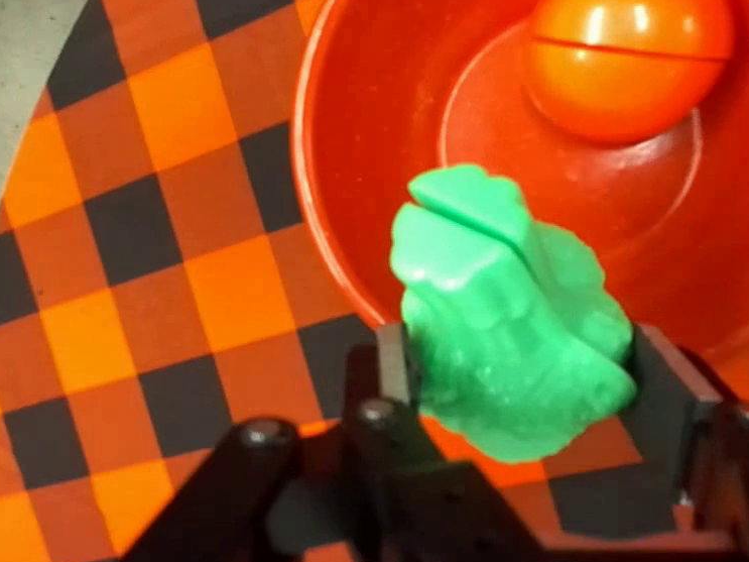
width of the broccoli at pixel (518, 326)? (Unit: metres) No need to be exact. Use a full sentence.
The real width of the broccoli at pixel (518, 326) is roughly 0.04m.
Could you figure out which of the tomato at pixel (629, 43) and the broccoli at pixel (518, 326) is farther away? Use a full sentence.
Looking at the tomato at pixel (629, 43) and the broccoli at pixel (518, 326), the one further back is the tomato.
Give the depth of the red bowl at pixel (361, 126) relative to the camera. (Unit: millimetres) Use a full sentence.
The red bowl at pixel (361, 126) has a depth from the camera of 251mm.
